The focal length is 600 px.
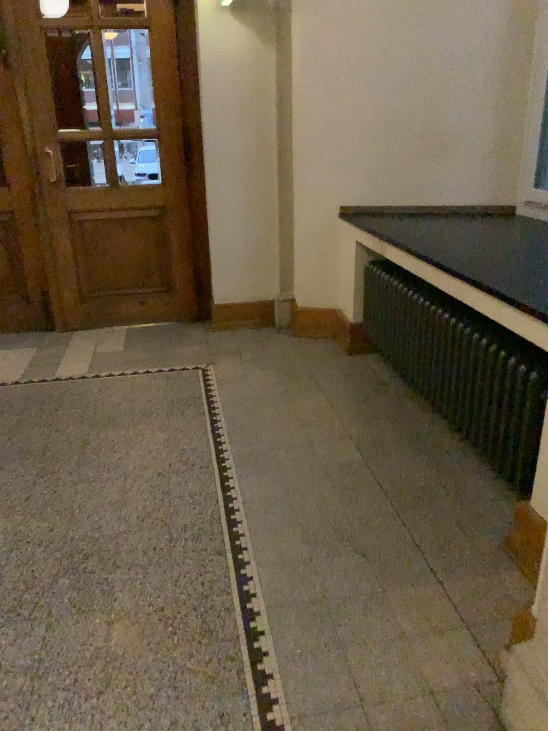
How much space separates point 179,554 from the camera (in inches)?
87.8

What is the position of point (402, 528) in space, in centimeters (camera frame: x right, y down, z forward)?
(50, 66, 233)

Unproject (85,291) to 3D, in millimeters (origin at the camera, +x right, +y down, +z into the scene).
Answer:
(-1444, -511, 4664)

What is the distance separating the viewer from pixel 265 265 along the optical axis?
4547 millimetres

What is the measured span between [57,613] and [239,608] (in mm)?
597

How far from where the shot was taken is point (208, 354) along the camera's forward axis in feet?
13.7

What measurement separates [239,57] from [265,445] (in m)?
2.69

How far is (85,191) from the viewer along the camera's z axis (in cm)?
440

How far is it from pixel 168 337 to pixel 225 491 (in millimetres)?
2161

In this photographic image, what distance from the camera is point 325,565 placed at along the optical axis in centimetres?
215

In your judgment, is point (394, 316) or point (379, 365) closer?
point (394, 316)

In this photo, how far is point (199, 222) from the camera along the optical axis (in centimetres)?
471

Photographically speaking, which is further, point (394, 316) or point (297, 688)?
point (394, 316)

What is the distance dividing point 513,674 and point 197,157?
13.1 feet

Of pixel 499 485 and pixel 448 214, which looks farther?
pixel 448 214

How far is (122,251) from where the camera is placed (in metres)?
4.63

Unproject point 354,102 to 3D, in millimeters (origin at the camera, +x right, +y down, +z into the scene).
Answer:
(520, -1632, 3877)

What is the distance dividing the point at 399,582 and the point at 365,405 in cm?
140

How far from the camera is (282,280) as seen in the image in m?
4.55

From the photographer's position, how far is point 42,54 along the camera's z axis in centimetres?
404

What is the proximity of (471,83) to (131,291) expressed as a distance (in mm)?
2802

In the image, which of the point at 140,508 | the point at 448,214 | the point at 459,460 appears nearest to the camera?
the point at 140,508

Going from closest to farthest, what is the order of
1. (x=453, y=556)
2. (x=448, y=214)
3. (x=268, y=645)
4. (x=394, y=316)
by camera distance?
(x=268, y=645) < (x=453, y=556) < (x=394, y=316) < (x=448, y=214)
